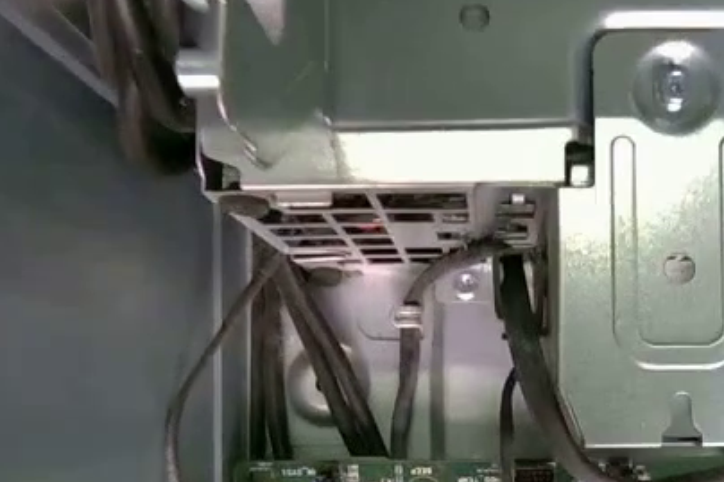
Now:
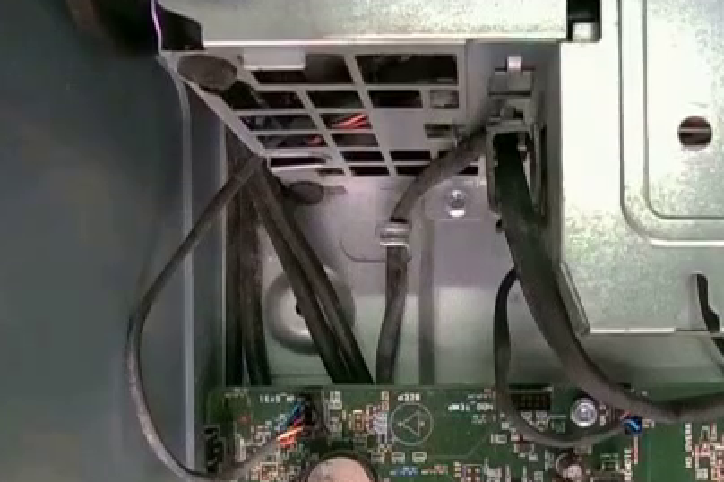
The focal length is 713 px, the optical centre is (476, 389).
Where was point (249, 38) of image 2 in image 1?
[283, 183]
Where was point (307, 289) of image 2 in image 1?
[326, 368]
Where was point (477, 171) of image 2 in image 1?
[485, 259]
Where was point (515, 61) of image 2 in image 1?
[518, 197]
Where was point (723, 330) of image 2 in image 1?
[705, 445]
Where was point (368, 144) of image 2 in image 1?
[384, 243]
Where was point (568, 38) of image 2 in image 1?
[566, 182]
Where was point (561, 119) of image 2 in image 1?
[560, 251]
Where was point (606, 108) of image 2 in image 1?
[600, 246]
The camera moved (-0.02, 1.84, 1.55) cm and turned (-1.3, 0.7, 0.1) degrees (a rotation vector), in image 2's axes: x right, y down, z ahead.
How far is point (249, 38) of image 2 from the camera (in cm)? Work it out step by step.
Match in image 1: (283, 183)
Lens distortion: small
With the camera's turn undone = (283, 183) rotated by (1.3, -0.7, -0.1) degrees = (272, 165)
Shift in y = 165 - 38 = 127 px
Pixels from centre = 165 - 389 = -224 px
Depth = (focal length * move down - pixels from centre * move ahead) / shift = (713 * 1.84 - (-224) * 1.55) / 127 = (1311.92 - (-347.2)) / 127 = 1659.12 / 127 = 13.1 cm
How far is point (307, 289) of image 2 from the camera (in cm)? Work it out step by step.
Match in image 1: (326, 368)
Lens distortion: small
With the camera's turn undone = (326, 368) rotated by (1.3, -0.7, -0.1) degrees = (317, 352)
Shift in y = 352 - 289 = 63 px
Pixels from centre = 352 - 389 = -37 px
Depth = (focal length * move down - pixels from centre * move ahead) / shift = (713 * 1.84 - (-37) * 1.55) / 63 = (1311.92 - (-57.35)) / 63 = 1369.27 / 63 = 21.7 cm
